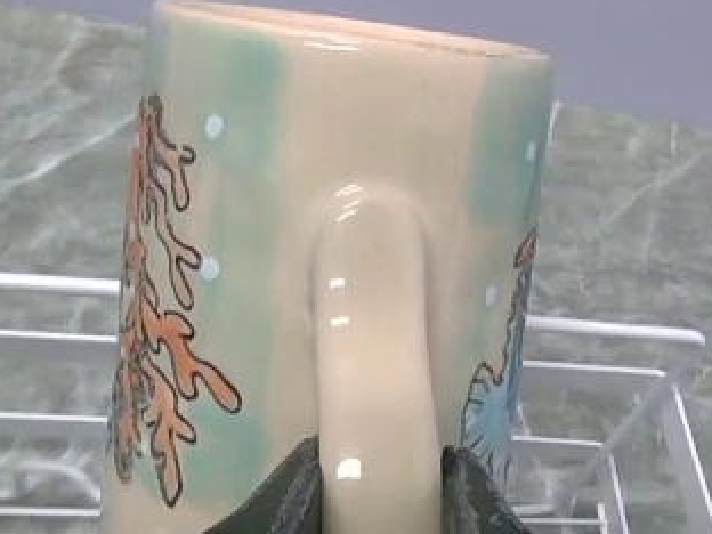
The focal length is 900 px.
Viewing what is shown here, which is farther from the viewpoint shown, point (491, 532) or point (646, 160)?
point (646, 160)

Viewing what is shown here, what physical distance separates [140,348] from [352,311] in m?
0.05

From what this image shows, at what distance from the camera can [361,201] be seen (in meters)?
0.14

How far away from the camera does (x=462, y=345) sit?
0.503 feet

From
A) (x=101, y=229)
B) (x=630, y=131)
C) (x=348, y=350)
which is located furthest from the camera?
(x=630, y=131)

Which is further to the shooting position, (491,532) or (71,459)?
(71,459)

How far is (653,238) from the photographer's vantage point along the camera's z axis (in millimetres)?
505

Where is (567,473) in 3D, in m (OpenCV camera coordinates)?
(0.097, 0.095, 0.397)

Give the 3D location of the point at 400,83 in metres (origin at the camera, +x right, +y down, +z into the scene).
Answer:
(0.007, -0.028, 0.139)

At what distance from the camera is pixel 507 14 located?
1.726ft

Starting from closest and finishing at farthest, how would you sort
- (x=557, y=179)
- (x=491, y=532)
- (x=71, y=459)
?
(x=491, y=532) < (x=71, y=459) < (x=557, y=179)

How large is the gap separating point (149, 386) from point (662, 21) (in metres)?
0.46

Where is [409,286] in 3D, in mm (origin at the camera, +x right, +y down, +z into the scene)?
(8, 3, 137)

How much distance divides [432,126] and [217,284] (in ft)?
0.14

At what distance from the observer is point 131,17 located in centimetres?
53.2

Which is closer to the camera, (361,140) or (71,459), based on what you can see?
(361,140)

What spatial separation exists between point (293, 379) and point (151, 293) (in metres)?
0.03

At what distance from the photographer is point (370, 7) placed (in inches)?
20.66

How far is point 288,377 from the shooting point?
14.6 cm

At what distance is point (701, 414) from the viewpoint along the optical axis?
0.43 metres

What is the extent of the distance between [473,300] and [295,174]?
0.123 feet

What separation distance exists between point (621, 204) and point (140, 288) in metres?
0.41

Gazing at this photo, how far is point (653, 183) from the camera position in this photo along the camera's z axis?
53.5cm
